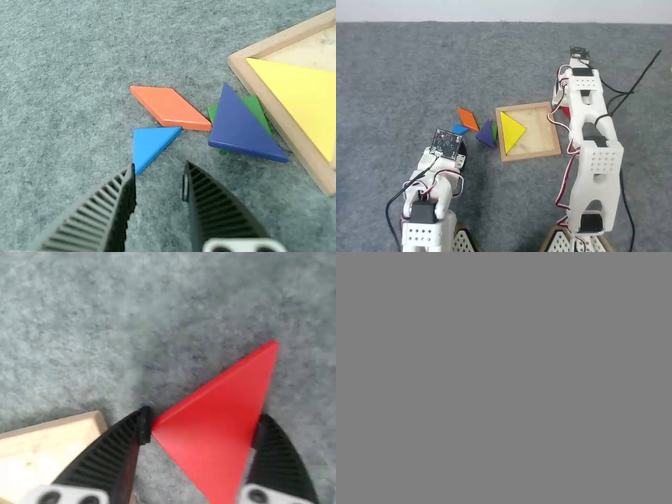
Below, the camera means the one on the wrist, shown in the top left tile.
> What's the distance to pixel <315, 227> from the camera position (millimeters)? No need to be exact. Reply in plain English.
Close to 151 millimeters.
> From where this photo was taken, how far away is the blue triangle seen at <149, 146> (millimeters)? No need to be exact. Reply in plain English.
Maybe 177 millimeters.
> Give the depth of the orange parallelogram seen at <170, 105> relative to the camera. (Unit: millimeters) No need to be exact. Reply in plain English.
Somewhere near 188 millimeters.
